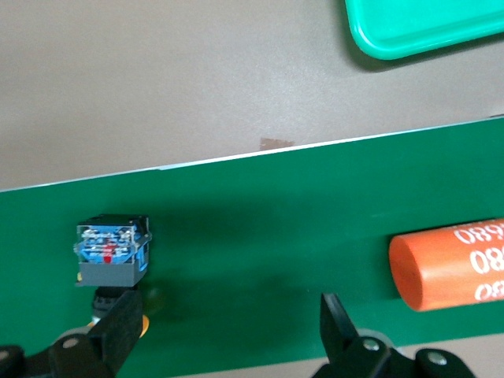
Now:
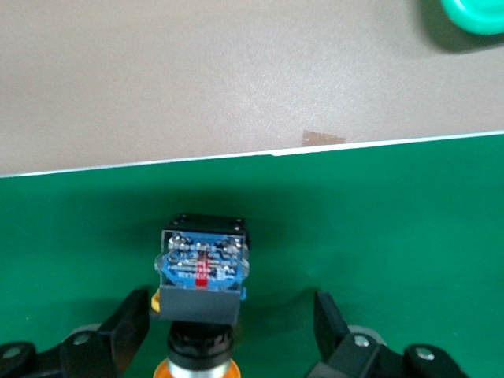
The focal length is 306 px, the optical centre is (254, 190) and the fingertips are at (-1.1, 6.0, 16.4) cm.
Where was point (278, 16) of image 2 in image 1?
[234, 50]
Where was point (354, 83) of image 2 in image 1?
[298, 98]
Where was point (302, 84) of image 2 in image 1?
[256, 102]
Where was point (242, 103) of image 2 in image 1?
[211, 119]
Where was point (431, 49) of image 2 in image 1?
[354, 69]
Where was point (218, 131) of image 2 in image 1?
[194, 142]
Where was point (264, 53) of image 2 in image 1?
[226, 79]
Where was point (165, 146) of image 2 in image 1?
[153, 156]
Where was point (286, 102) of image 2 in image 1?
[245, 117]
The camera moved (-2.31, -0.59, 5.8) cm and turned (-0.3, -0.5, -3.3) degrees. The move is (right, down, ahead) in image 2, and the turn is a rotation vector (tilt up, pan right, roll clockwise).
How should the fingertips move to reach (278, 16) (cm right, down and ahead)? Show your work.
In image 1: (234, 50)
Lens distortion: small
With the camera's turn undone = (234, 50) rotated by (0.3, 0.5, 3.3) degrees = (245, 47)
Parallax in x = 245 - 278 = -33 px
Pixels from centre = 245 - 254 = -9 px
Depth = (focal length · move right - pixels from centre · move ahead) / parallax = (306 · (-2.31) - (-9) · 5.8) / (-33) = (-706.86 - (-52.2)) / (-33) = -654.66 / (-33) = 19.8 cm
Right of the camera = (x - centre x) · depth / focal length = (278 - 254) · 19.8 / 306 = 1.6 cm
Down from the camera = (y - centre y) · depth / focal length = (16 - 190) · 19.8 / 306 = -11.3 cm
Offset = (right, down, depth) - fingertips = (1.6, -11.3, 19.8) - (-1.1, 6.0, 16.4) = (2.7, -17.3, 3.4) cm
Is that point where the fingertips would close? no
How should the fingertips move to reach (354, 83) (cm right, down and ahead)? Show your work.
In image 1: (298, 98)
Lens distortion: small
With the camera's turn undone = (298, 98) rotated by (0.3, 0.5, 3.3) degrees = (306, 99)
Parallax in x = 306 - 354 = -48 px
Pixels from centre = 306 - 254 = 52 px
Depth = (focal length · move right - pixels from centre · move ahead) / parallax = (306 · (-2.31) - 52 · 5.8) / (-48) = (-706.86 - 301.6) / (-48) = -1008.46 / (-48) = 21.0 cm
Right of the camera = (x - centre x) · depth / focal length = (354 - 254) · 21.0 / 306 = 6.9 cm
Down from the camera = (y - centre y) · depth / focal length = (83 - 190) · 21.0 / 306 = -7.3 cm
Offset = (right, down, depth) - fingertips = (6.9, -7.3, 21.0) - (-1.1, 6.0, 16.4) = (8.0, -13.3, 4.6) cm
Is that point where the fingertips would close? no
